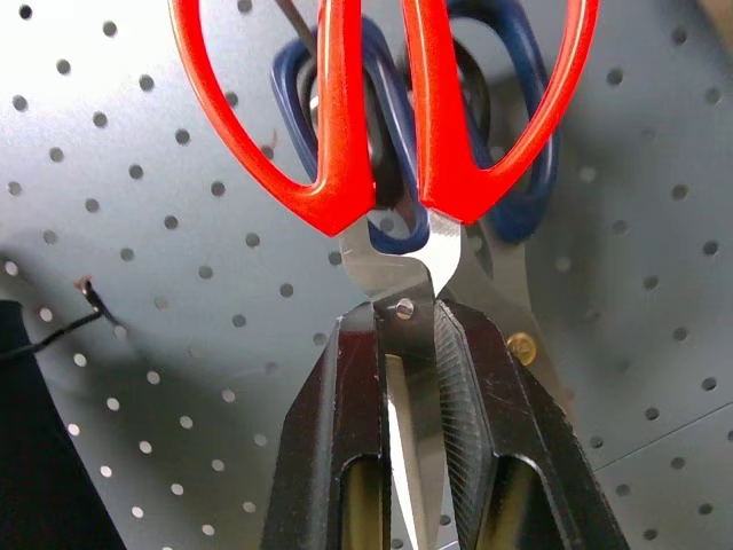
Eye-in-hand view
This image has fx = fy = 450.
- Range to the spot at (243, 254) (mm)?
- Approximately 196 mm.
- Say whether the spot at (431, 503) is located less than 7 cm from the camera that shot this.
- No.
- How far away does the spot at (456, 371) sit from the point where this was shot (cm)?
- Approximately 7.7 cm.
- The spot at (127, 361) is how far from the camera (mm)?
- Approximately 208 mm.
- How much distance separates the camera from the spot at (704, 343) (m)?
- Approximately 0.187 m.
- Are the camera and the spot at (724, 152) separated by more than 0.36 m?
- No.
